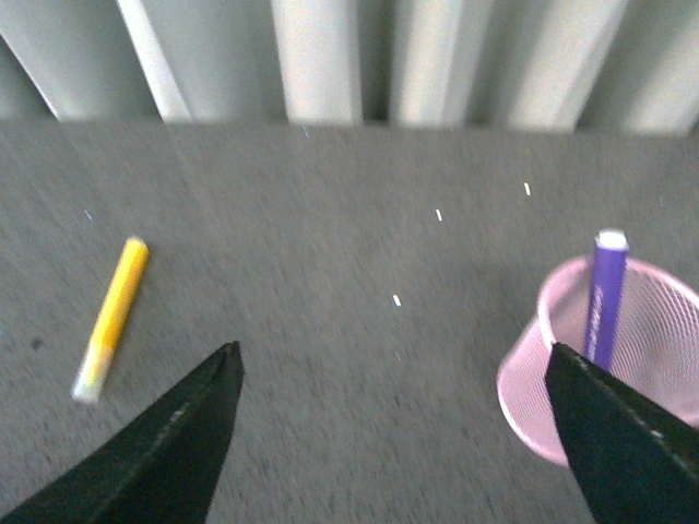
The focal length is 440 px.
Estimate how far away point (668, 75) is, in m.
0.44
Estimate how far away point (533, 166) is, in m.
0.44
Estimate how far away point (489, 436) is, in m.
0.27
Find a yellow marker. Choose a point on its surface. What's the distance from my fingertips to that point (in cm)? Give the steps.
Where the fingertips would meet: at (387, 360), depth ≈ 10.2 cm
Yellow marker: at (110, 322), depth ≈ 31.0 cm
Ahead = object depth - fingertip depth = 31.0 - 10.2 = 20.8 cm
Right of the fingertips ≈ -17.9 cm
Down from the fingertips ≈ 1.7 cm
Straight-line distance = sqrt(ahead^2 + right^2 + down^2) = sqrt(20.8^2 + (-17.9)^2 + 1.7^2) = 27.5 cm
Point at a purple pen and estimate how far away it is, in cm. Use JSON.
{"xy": [609, 246], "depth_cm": 21.2}
